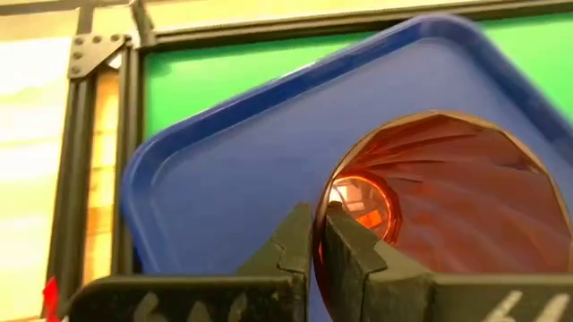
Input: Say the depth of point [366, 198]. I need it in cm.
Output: 14.8 centimeters
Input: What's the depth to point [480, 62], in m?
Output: 0.310 meters
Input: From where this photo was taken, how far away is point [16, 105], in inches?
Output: 10.4 inches
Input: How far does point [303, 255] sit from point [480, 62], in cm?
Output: 34.3 centimeters
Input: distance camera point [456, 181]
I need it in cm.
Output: 13.5 centimeters
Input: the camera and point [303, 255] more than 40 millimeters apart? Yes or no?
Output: yes
